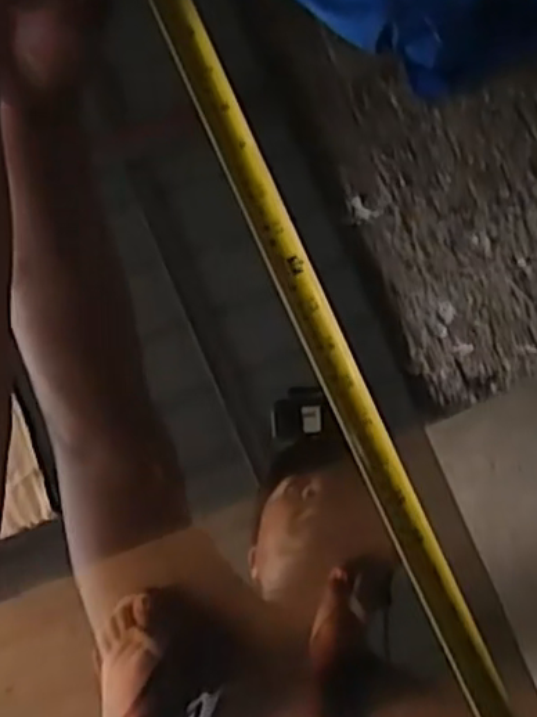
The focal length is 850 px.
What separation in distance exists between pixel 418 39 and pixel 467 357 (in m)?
0.19

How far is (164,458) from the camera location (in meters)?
0.71

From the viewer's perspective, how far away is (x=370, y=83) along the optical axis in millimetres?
525

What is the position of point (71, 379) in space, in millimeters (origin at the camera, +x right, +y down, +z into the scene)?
(-143, 15, 652)

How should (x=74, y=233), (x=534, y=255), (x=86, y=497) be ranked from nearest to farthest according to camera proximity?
(x=534, y=255)
(x=74, y=233)
(x=86, y=497)

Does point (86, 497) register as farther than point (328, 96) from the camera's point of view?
Yes

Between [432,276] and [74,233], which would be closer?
[432,276]

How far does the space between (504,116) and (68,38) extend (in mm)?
284

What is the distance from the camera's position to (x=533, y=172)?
1.701 ft

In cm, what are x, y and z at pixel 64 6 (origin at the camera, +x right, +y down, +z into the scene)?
(-12.7, -22.3, 54.9)

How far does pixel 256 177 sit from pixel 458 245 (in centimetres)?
13.2

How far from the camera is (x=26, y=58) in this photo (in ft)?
1.83

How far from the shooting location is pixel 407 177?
0.52 meters

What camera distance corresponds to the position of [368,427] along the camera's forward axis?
50.2cm

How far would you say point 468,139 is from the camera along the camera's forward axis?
1.709 ft

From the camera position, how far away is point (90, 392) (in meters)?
0.66

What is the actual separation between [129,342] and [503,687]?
0.36 meters

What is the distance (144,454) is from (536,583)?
0.83 m

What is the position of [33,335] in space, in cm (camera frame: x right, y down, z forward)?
(-16.5, -1.7, 63.1)

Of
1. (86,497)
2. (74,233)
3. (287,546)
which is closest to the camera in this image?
(74,233)

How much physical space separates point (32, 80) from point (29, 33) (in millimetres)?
29

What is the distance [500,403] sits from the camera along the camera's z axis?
128.7 cm
